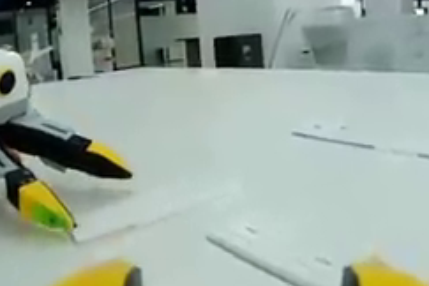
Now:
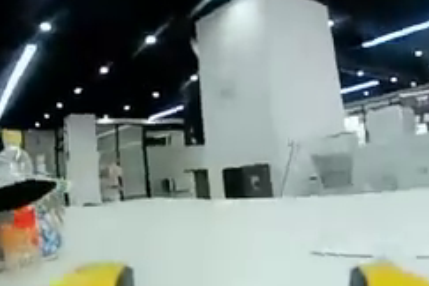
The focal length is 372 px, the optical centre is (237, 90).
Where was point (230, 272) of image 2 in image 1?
[201, 156]
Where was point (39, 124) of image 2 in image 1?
[31, 3]
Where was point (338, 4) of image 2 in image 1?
out of view
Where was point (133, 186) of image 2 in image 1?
[126, 56]
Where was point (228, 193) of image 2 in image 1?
[219, 62]
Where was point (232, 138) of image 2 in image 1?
[224, 7]
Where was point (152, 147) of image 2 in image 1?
[146, 17]
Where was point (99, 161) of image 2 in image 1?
[92, 34]
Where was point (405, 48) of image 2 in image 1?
out of view
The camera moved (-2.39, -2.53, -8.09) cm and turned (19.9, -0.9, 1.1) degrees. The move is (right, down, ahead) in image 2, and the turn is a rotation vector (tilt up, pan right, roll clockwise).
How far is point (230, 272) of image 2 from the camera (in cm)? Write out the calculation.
In image 1: (201, 156)
Lens distortion: too large to triangulate
Depth ≈ 46.5 cm
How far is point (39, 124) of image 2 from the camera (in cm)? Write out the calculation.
In image 1: (31, 3)
Lens distortion: too large to triangulate
Depth ≈ 550.5 cm
